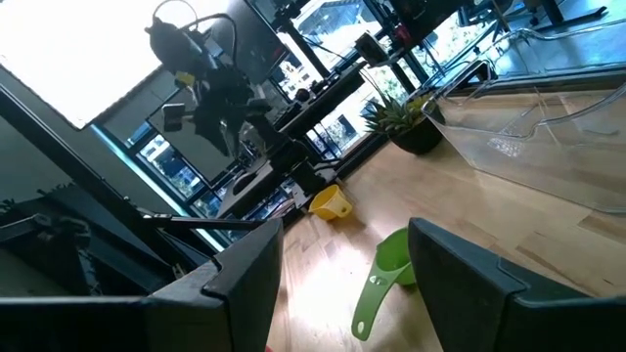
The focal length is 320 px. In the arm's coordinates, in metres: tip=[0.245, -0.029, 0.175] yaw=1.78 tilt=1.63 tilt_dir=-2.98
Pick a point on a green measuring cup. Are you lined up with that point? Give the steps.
Green measuring cup: pixel (394, 273)
Spot straight below the gripper: below the image
Error right in the image ≈ -0.034 m
Error up in the image ≈ 0.189 m
Image right, in the arm's axes = (cos(yaw), sin(yaw)) = (cos(1.78), sin(1.78)) = (-0.208, 0.978)
Image up, in the arm's axes = (-sin(yaw), cos(yaw)) = (-0.978, -0.208)
Move = error right × image right + error up × image up = -0.034 × (-0.208, 0.978) + 0.189 × (-0.978, -0.208) = (-0.178, -0.073) m
Target = tip + move = (0.245, -0.029) + (-0.178, -0.073) = (0.067, -0.102) m
Distance to move = √((-0.178)² + (-0.073)²) = 0.192 m
Lined up (within 0.02 m)? 0.192 ≥ 0.02, so no
